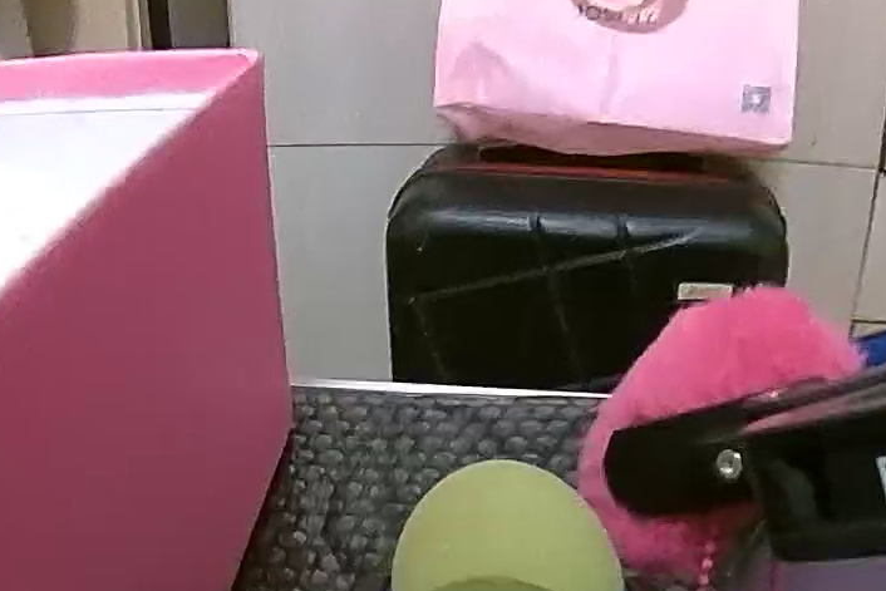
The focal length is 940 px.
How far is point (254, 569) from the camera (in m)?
0.225
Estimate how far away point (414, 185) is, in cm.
83.0
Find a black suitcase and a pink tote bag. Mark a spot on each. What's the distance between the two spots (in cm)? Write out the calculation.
Black suitcase: pixel (539, 270), depth ≈ 79.2 cm
Pink tote bag: pixel (623, 4), depth ≈ 76.7 cm
Offset in the image plane ≈ 24.6 cm
Depth offset = 79.2 - 76.7 = 2.5 cm
Total distance = sqrt(offset in the image plane^2 + depth offset^2) = sqrt(24.6^2 + 2.5^2) = 24.7 cm
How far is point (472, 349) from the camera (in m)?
0.833
